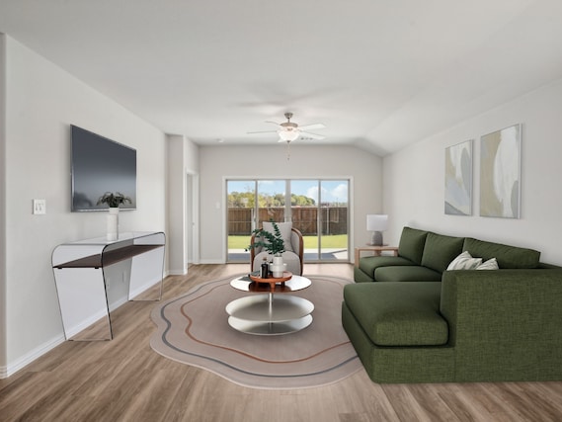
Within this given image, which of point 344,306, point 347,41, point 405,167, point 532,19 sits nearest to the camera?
point 532,19

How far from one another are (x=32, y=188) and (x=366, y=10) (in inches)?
115

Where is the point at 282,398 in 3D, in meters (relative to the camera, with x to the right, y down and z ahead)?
(0.01, 1.23, 2.28)

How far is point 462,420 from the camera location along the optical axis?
2002 millimetres

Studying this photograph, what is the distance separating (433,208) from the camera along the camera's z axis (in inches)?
202

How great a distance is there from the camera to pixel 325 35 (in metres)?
2.61

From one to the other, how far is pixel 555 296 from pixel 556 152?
1211 mm

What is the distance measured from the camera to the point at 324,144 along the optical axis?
7320 mm

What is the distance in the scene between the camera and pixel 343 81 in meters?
3.60

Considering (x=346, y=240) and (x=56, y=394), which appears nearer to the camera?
(x=56, y=394)

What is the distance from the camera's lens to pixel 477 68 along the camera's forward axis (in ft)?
9.84

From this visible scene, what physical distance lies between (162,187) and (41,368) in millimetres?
3630

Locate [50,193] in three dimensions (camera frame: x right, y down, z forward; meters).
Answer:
(-2.05, -0.16, 3.19)

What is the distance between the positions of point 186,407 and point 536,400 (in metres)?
2.23

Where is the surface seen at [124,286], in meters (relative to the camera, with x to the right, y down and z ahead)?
(-2.02, 0.98, 4.61)

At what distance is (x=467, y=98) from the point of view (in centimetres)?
361

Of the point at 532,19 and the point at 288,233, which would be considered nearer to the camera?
the point at 532,19

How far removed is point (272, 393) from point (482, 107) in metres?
3.50

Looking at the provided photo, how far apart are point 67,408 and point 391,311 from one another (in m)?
2.20

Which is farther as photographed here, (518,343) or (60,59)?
(60,59)

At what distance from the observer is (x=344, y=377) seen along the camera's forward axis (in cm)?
255

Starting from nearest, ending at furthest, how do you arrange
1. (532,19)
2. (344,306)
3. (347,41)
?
(532,19)
(347,41)
(344,306)

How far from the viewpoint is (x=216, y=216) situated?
7415mm
